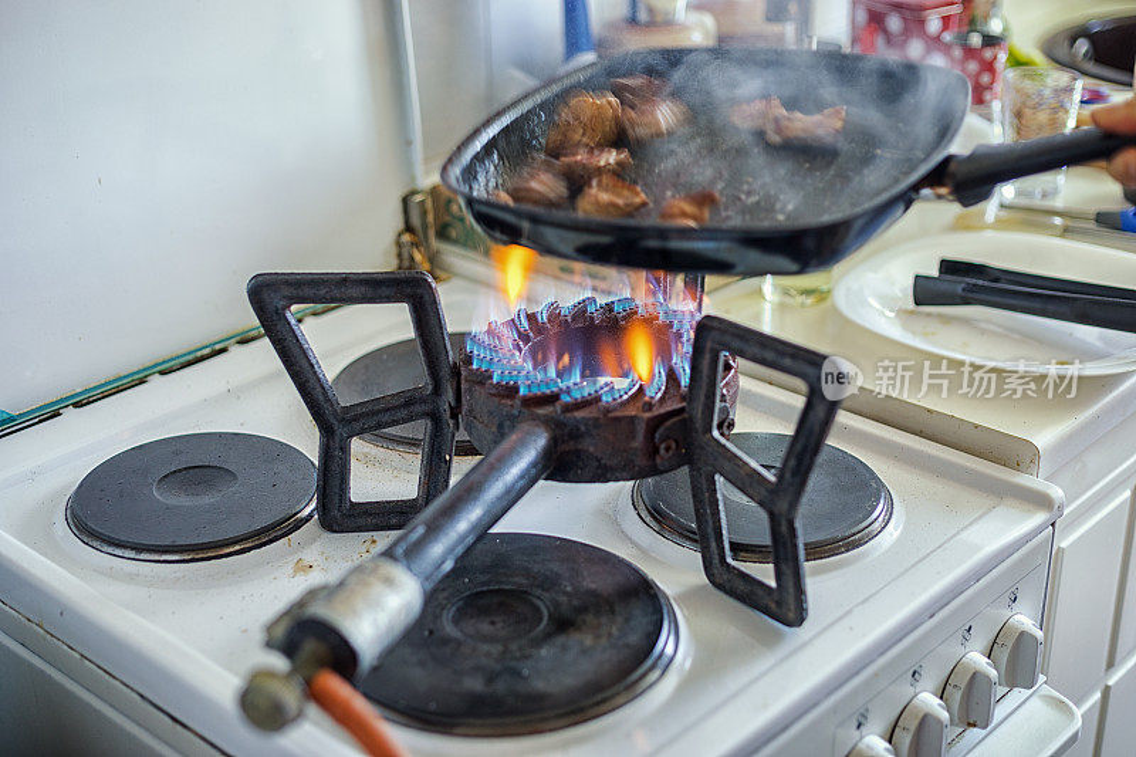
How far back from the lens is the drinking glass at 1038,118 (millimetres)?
1427 millimetres.
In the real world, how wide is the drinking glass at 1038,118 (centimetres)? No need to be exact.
6 centimetres.
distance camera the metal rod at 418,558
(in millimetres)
826 millimetres.
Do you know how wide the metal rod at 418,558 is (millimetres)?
26 millimetres.
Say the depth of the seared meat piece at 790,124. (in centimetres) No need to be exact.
100 centimetres.
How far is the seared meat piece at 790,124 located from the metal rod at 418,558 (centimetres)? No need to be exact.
34 centimetres.
